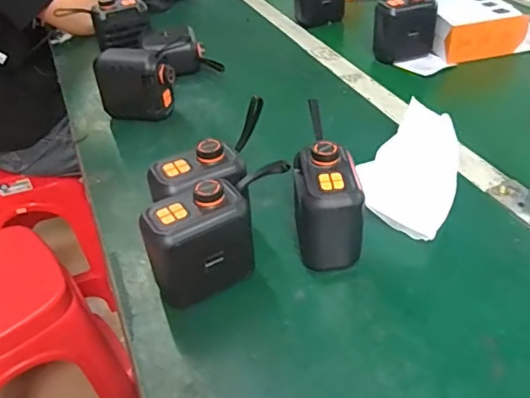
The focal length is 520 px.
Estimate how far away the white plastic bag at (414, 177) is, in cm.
56.8
